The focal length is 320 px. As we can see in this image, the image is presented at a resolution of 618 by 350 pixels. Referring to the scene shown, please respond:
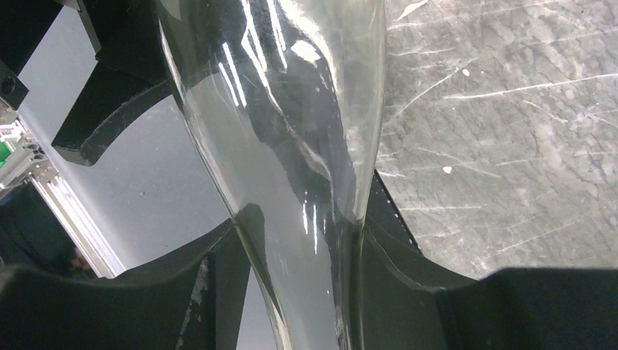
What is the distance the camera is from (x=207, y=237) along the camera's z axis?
10.3 cm

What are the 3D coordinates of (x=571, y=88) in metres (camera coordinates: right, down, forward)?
(0.251, -0.083, 0.305)

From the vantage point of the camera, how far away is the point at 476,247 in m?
0.38

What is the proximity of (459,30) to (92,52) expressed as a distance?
50.3 centimetres

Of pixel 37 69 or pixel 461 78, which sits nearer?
pixel 461 78

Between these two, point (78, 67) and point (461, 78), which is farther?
point (78, 67)

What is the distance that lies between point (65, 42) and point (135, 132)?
0.17 m

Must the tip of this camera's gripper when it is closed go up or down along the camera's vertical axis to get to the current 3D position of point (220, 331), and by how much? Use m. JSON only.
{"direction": "down", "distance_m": 0.027}

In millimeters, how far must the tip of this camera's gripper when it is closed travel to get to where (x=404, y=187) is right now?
260

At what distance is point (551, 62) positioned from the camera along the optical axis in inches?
11.98

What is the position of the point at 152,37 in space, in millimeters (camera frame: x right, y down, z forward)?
(-74, -62, 142)

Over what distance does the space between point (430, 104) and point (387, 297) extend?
31.9 cm

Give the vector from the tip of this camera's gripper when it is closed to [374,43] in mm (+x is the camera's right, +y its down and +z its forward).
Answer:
(70, -158, 187)

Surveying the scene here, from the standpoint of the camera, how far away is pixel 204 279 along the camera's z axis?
0.255 ft

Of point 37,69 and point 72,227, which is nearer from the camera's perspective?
point 37,69

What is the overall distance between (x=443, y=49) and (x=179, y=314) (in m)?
0.35

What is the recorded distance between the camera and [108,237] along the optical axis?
570 mm

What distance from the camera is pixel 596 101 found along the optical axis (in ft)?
0.99

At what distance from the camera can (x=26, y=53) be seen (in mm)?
119

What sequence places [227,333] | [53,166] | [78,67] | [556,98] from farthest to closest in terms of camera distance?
[53,166] → [78,67] → [556,98] → [227,333]

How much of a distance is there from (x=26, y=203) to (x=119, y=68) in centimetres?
69.1

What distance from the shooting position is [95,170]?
531mm

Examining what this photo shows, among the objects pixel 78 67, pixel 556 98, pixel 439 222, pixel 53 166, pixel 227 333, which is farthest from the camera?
pixel 53 166

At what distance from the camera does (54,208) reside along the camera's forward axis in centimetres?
59.3

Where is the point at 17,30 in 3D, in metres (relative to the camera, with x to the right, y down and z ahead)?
(-0.112, -0.054, 0.118)

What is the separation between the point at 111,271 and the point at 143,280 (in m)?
0.66

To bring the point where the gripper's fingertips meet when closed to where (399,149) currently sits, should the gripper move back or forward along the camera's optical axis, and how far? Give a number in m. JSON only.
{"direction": "forward", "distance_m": 0.223}
